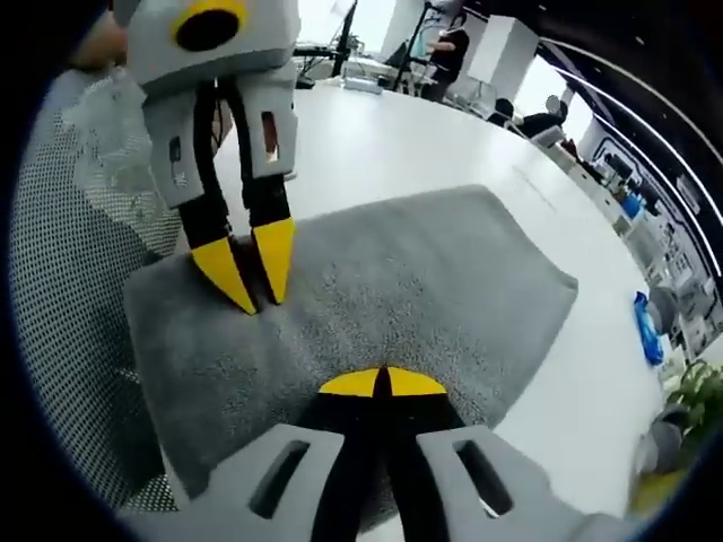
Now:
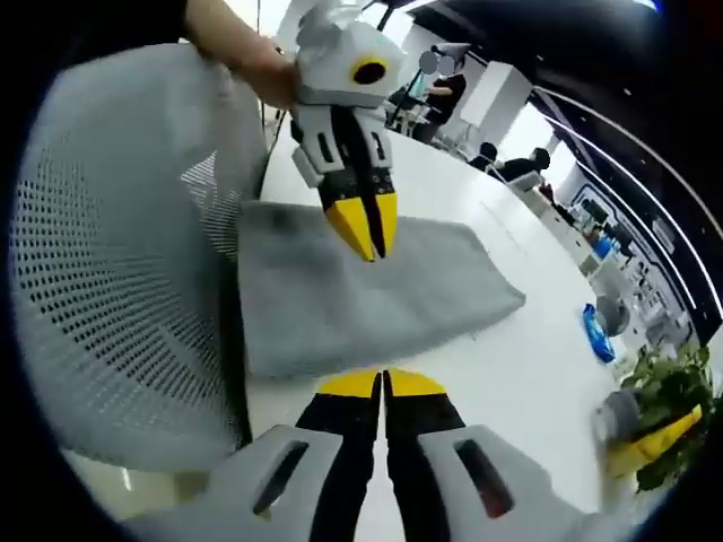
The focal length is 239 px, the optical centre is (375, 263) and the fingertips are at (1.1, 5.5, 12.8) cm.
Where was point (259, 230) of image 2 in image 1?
[154, 293]
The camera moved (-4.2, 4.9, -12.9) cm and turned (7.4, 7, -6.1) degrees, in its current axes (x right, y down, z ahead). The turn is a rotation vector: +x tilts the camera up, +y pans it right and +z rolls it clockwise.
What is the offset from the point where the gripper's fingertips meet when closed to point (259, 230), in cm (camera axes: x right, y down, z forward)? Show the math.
Match in image 1: (154, 293)
Lens distortion: too large to triangulate
Estimated depth ≈ 20.7 cm
Right of the camera ≈ -11.0 cm
Down from the camera ≈ -3.1 cm
From the fingertips = (right, down, depth) - fingertips = (-11.0, -3.1, 20.7) - (1.1, 5.5, 12.8) = (-12.1, -8.6, 7.9) cm
Between the fingers? no
